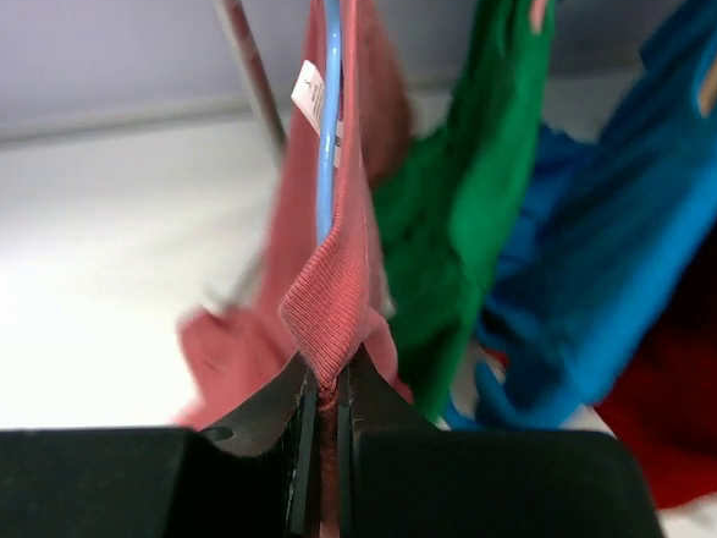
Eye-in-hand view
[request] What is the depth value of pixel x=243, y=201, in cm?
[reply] About 64.0 cm
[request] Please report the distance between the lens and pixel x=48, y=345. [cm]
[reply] About 58.9 cm
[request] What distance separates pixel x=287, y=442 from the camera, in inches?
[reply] About 2.8 in
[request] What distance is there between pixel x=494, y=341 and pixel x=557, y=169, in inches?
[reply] About 10.5 in
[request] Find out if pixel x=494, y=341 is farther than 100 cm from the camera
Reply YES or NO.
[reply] NO
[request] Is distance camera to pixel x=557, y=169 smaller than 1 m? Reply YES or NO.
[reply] YES
